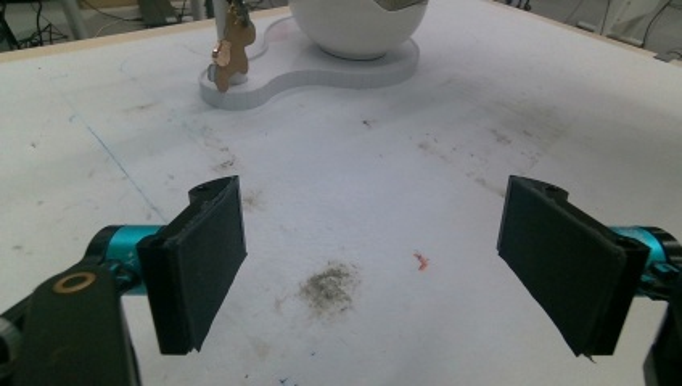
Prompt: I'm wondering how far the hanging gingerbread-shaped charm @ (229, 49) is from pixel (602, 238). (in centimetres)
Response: 25.8

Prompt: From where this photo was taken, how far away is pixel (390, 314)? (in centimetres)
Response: 17.0

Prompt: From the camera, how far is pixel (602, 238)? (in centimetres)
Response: 7.0

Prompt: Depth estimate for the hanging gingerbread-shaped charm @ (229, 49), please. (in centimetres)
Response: 25.6

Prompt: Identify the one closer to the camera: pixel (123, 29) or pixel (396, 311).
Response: pixel (396, 311)

